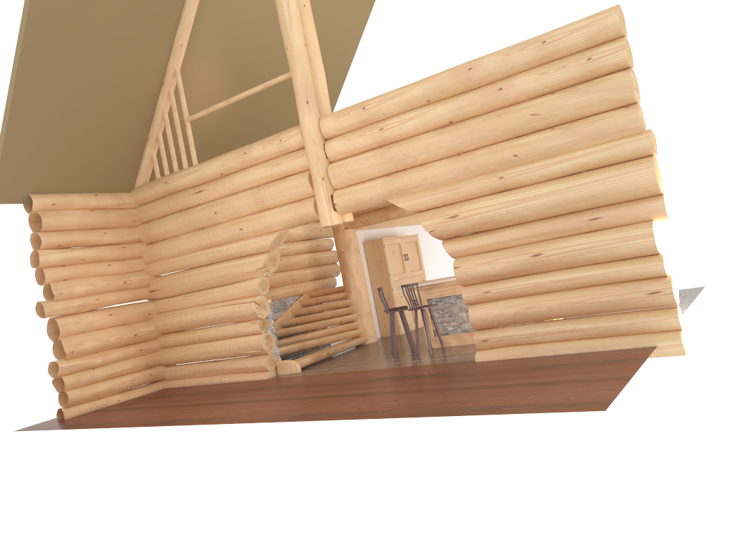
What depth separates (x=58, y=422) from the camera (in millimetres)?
11997

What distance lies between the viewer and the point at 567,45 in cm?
867

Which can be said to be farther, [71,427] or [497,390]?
[71,427]

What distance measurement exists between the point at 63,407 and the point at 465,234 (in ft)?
27.4

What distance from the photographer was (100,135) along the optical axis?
500 inches

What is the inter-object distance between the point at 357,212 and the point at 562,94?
6447 mm

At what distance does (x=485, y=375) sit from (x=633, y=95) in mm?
4166

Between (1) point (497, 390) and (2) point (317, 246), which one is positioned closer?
(1) point (497, 390)

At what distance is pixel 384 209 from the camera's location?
14372 millimetres

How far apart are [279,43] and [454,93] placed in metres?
6.97

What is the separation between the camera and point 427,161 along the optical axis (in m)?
10.1

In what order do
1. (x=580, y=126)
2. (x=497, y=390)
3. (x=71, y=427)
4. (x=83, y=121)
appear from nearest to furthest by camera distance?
(x=497, y=390) < (x=580, y=126) < (x=71, y=427) < (x=83, y=121)

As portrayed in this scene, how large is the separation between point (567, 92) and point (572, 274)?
2.51 metres

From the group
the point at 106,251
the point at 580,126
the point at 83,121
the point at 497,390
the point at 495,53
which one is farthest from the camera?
the point at 106,251

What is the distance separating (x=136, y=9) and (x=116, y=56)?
0.94 meters

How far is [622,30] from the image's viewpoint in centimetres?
831

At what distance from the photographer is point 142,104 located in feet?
43.0

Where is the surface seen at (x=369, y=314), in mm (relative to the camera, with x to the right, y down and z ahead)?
(94, 949, 15158)

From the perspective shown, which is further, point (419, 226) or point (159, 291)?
point (419, 226)

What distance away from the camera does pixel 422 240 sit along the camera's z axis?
18.3 m

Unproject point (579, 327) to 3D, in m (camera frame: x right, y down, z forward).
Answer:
(3.00, 0.75, 8.92)

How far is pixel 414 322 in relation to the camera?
52.9 ft

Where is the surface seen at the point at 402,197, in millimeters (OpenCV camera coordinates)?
(590, -1255, 10353)
